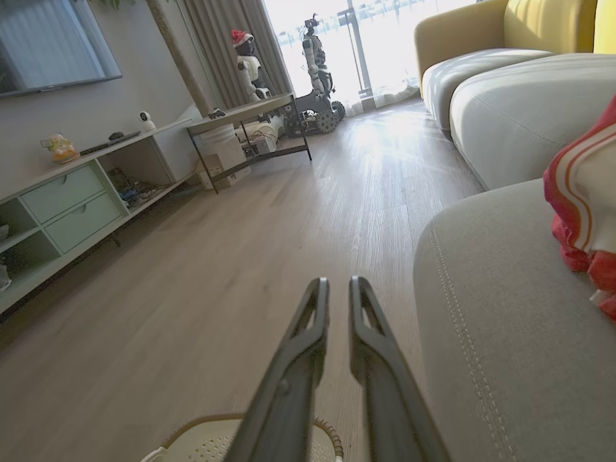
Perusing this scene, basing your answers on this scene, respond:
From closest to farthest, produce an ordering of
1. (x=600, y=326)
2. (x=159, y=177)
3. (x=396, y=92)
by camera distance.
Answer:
1. (x=600, y=326)
2. (x=159, y=177)
3. (x=396, y=92)

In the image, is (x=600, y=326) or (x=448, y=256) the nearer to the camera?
(x=600, y=326)

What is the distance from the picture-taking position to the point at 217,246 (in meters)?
1.52

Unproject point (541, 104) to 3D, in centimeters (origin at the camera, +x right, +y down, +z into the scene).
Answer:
(54.2, -29.6, 72.2)

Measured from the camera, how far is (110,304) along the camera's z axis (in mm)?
1340

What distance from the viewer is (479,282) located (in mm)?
314

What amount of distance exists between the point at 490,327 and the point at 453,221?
198 mm

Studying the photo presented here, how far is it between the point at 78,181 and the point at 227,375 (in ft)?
4.36

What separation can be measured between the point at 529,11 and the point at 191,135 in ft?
6.77

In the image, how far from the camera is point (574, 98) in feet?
2.20

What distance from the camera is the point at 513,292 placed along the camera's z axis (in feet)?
0.91

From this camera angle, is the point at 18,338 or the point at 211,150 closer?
the point at 18,338

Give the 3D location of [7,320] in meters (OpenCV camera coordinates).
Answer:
(-1.333, 0.398, 1.543)

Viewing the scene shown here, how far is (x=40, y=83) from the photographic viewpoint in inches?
71.35

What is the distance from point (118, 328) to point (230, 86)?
9.545ft

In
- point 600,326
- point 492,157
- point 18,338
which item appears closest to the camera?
point 600,326

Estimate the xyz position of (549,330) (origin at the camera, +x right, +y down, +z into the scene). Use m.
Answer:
(0.181, 0.075, 0.232)

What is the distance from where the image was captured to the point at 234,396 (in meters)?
0.74

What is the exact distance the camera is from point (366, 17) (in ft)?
10.52

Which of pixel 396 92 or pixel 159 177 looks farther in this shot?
pixel 396 92

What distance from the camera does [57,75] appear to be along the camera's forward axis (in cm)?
190.7

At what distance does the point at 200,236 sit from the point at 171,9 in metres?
2.50

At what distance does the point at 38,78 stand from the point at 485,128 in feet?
7.15
